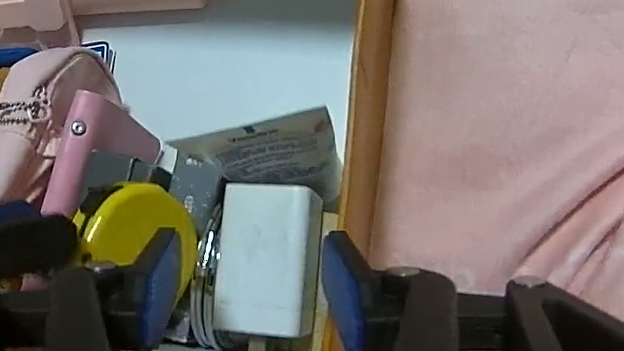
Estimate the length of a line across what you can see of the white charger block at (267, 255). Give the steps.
True size ≈ 5.5 cm
Edges: (262, 335), (273, 185)
Size in the image = √((273 - 262)² + (335 - 185)²) = 150 px
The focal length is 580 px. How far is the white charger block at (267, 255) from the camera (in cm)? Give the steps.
Distance from the camera = focal length · true size / size in the image = 580 · 5.5 / 150 = 21.3 cm
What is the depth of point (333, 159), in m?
0.21
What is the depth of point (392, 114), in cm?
27.5
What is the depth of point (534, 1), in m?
0.26
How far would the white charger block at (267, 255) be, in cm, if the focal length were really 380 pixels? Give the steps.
Distance from the camera = focal length · true size / size in the image = 380 · 5.5 / 150 = 13.9 cm
